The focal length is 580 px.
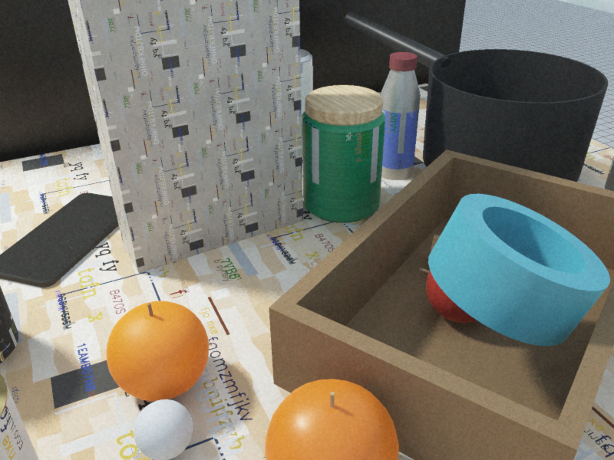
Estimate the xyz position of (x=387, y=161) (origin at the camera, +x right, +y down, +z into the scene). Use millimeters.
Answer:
(96, -82, 691)

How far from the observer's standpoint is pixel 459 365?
1.450 feet

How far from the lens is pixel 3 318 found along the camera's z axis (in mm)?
443

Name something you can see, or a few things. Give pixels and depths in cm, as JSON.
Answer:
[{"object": "ball", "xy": [163, 429], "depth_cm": 35.9}, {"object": "phone", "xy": [60, 241], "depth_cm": 58.2}, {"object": "bottle", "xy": [400, 116], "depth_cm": 65.6}]

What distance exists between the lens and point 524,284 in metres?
0.353

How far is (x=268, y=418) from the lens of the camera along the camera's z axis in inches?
15.99

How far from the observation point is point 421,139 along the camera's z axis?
79.9 centimetres

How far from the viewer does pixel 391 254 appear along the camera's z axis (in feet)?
1.702

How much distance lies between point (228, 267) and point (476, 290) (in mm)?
262

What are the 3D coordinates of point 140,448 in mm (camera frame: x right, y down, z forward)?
(-105, 138, 364)

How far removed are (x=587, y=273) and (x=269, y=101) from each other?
30.7 cm

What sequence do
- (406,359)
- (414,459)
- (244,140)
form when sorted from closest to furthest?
(406,359) → (414,459) → (244,140)

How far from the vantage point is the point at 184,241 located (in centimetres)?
55.9

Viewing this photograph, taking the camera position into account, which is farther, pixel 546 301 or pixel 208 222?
pixel 208 222

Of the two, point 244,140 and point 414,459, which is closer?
point 414,459

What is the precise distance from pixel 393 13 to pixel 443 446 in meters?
0.745

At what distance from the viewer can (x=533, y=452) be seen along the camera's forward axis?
31.4 centimetres

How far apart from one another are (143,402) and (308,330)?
0.139 m
